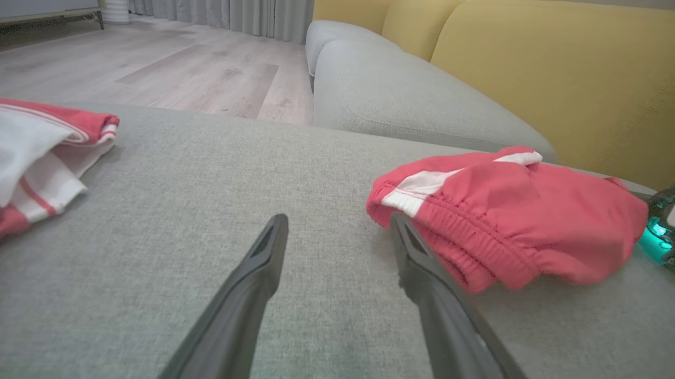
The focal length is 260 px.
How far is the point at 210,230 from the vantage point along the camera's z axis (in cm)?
15.5

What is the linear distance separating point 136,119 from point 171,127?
41 mm

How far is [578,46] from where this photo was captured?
631mm

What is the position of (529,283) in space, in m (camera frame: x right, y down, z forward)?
(0.126, 0.054, 0.166)

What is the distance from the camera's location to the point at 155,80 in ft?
4.345

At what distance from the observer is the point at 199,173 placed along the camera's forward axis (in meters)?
0.196

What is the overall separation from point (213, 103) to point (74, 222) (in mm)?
1279

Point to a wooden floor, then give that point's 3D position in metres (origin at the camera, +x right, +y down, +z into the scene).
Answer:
[158,63], at (-1.114, -0.863, 1.559)

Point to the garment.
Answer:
[506,221]

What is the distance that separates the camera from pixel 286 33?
10.031ft

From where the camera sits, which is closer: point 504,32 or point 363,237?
point 363,237

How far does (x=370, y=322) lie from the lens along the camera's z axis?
0.421 feet

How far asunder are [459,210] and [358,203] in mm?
78

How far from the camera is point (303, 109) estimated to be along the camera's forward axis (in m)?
1.401

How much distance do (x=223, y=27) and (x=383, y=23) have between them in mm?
1907

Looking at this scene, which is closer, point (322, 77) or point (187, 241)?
point (187, 241)

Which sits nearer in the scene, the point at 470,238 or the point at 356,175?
the point at 470,238

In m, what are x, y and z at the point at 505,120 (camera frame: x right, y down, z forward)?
(0.406, -0.197, 0.617)

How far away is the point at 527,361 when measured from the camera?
12.7cm
